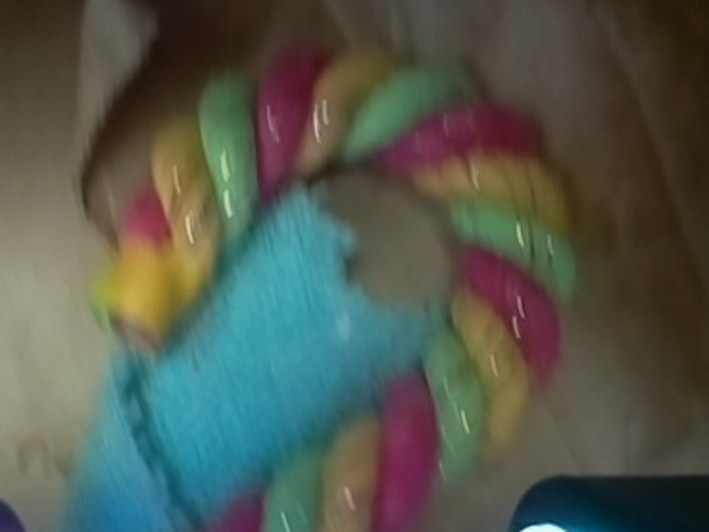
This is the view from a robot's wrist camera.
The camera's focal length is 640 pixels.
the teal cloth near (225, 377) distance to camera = 8 centimeters.
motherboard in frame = No.
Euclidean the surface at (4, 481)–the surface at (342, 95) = 7 centimeters.
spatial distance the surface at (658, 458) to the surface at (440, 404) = 4 centimeters.
